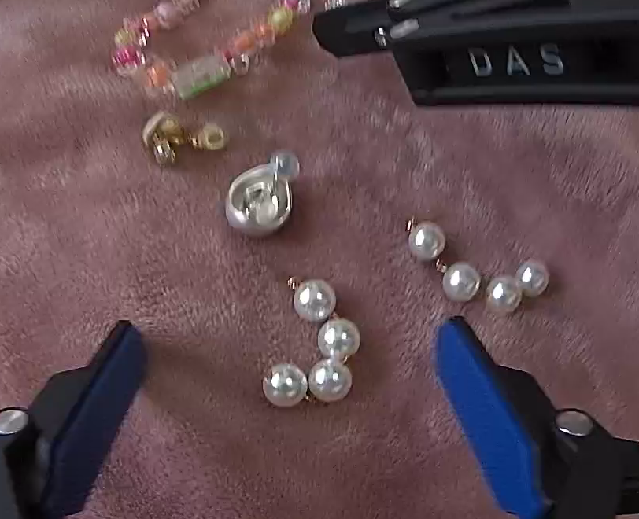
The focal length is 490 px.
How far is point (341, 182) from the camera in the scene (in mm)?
152

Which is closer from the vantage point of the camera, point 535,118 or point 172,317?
point 172,317

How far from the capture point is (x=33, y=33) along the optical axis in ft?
0.485

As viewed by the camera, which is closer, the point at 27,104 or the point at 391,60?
the point at 27,104

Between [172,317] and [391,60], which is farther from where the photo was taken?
[391,60]

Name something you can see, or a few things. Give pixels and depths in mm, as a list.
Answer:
- small gold earring [174,136]: 144 mm
- silver teardrop-shaped earring [259,198]: 141 mm

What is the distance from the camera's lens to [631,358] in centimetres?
13.8

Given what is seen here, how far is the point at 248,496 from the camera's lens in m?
0.110

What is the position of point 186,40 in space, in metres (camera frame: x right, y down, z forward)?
(-0.048, -0.080, 0.159)

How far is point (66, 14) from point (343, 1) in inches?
4.45

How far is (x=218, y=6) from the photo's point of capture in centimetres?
16.7

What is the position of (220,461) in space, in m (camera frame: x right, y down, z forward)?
(-0.024, 0.052, 0.113)

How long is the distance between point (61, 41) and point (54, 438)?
147 mm

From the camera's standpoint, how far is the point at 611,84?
7.1 centimetres

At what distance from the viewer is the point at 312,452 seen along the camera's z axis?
11.9 cm

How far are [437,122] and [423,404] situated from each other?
96mm

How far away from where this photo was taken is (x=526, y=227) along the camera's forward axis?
153 mm

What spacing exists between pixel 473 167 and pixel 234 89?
0.087m
